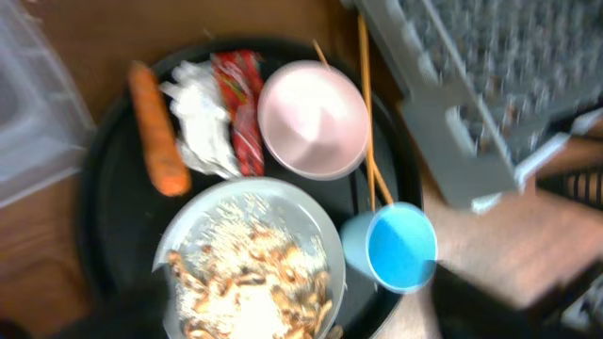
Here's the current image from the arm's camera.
Operator: How far back from the lens is pixel (271, 56)?
[a] 7.0 inches
[b] 14.0 inches
[c] 28.2 inches
Robot: [b]
Operator: How far back from the lens is pixel (286, 140)?
[a] 13.7 inches
[b] 26.8 inches
Robot: [a]
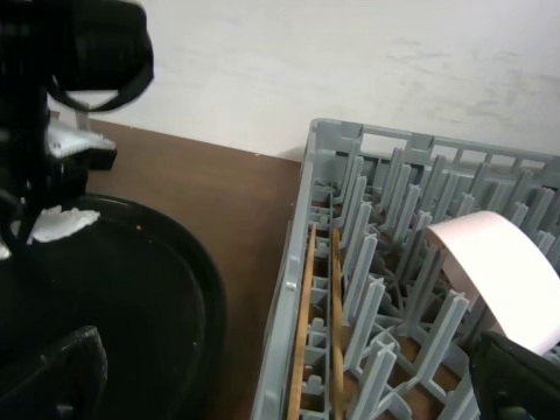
Operator: How far back from the lens is pixel (186, 202)?
[a] 19.1 inches
[b] 33.2 inches
Robot: [a]
Operator: How far back from the lens is pixel (156, 190)?
[a] 11.8 inches
[b] 19.8 inches
Robot: [b]
